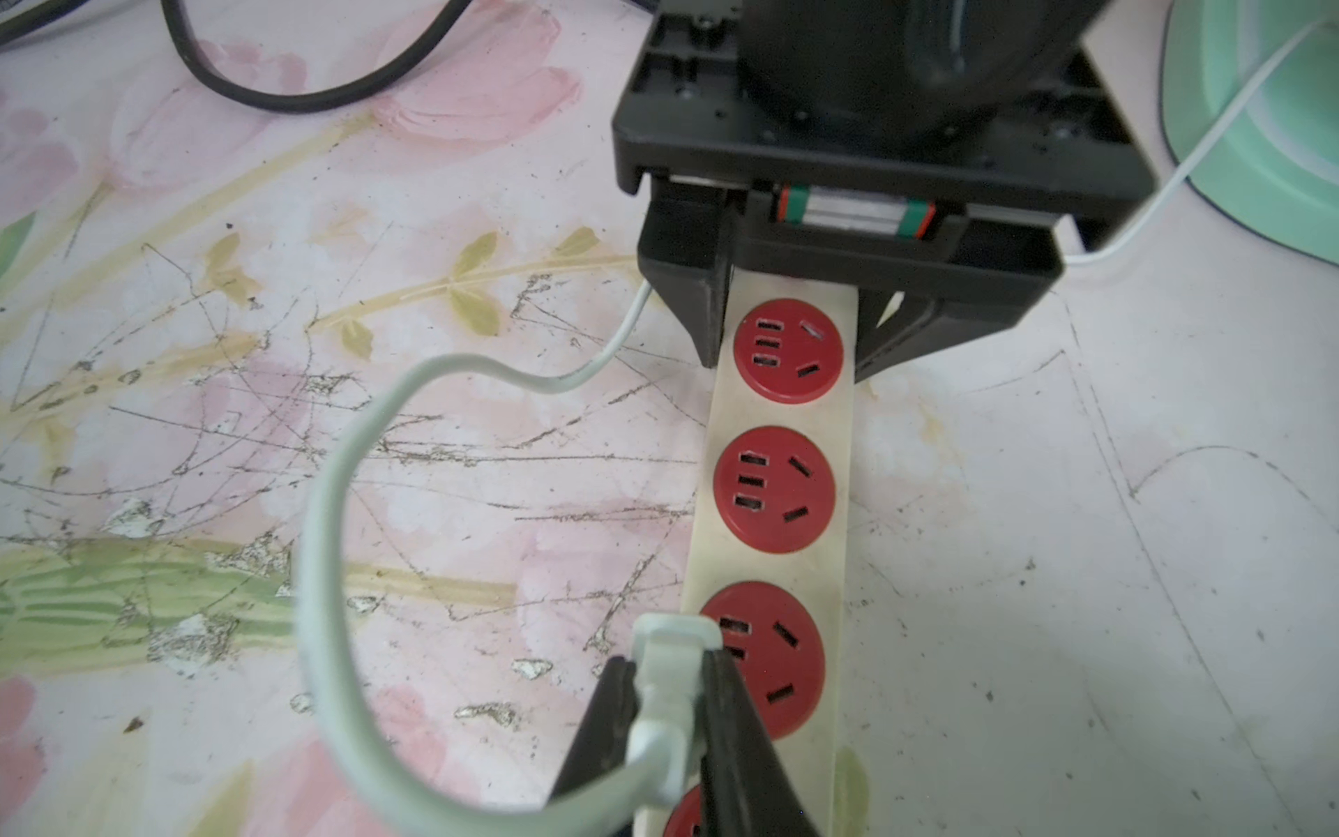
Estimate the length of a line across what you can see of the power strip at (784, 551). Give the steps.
True span ≈ 4.8 cm
Edge pixels: (690, 547), (845, 555)
Span in pixels = √((845 - 690)² + (555 - 547)²) = 155 px
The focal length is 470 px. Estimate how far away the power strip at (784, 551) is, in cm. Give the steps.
Depth = focal length × true span / span in pixels = 470 × 4.8 / 155 = 14.6 cm
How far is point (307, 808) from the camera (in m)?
0.150
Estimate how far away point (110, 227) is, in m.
0.226
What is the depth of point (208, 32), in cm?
27.1
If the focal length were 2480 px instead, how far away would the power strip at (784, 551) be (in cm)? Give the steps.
Depth = focal length × true span / span in pixels = 2480 × 4.8 / 155 = 76.8 cm
